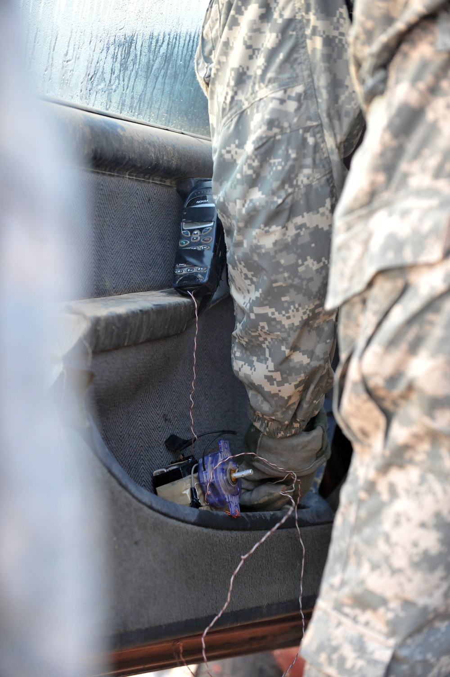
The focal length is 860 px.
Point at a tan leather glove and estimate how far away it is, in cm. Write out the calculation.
Location: (283, 457)
Endpoints: (240, 501), (326, 425)
Span in pixels = √((326 - 240)² + (501 - 425)²) = 115 px
Physical span ≈ 13.3 cm
Distance from the camera = focal length · physical span / span in pixels = 860 · 13.3 / 115 = 99.5 cm
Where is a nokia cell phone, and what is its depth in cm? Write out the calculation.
Location: (199, 246)
Endpoints: (199, 309), (201, 179)
Span in pixels = √((201 - 199)² + (309 - 179)²) = 130 px
Physical span ≈ 15.6 cm
Distance from the camera = focal length · physical span / span in pixels = 860 · 15.6 / 130 = 103.2 cm
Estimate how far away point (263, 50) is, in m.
0.86
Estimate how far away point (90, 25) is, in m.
1.05
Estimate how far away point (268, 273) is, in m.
0.89
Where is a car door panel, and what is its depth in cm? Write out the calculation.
Location: (157, 404)
Endpoints: (104, 115), (213, 652)
Span in pixels = √((213 - 104)² + (652 - 115)²) = 548 px
Physical span ≈ 59.7 cm
Distance from the camera = focal length · physical span / span in pixels = 860 · 59.7 / 548 = 93.7 cm
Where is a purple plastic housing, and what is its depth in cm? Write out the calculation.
Location: (220, 480)
Endpoints: (218, 440), (232, 516)
Span in pixels = √((232 - 218)² + (516 - 440)²) = 77 px
Physical span ≈ 8.8 cm
Distance from the camera = focal length · physical span / span in pixels = 860 · 8.8 / 77 = 98.3 cm
